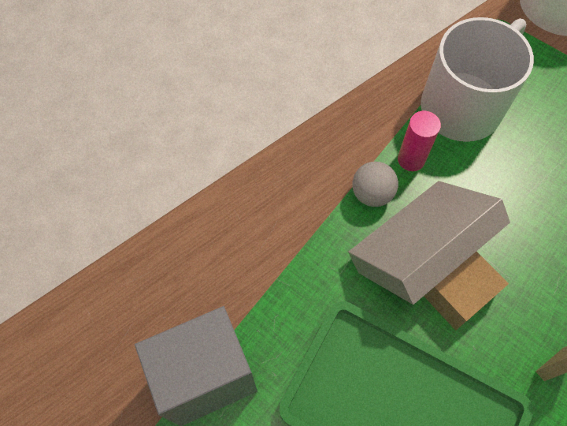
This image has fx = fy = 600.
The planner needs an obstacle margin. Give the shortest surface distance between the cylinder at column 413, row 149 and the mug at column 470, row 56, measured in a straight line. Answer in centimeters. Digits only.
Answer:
3
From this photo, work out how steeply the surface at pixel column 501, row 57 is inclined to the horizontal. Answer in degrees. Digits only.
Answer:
90
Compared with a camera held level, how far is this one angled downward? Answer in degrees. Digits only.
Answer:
66
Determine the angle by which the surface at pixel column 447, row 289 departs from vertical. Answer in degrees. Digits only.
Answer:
90
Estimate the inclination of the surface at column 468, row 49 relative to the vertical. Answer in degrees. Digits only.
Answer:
0
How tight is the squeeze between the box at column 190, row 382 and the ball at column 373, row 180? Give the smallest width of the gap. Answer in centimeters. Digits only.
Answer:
16
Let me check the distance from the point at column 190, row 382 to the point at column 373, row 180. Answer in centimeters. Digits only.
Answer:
23
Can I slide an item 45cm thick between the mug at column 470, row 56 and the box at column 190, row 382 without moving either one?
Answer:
No
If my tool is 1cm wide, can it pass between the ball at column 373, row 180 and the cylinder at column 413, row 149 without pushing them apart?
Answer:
Yes
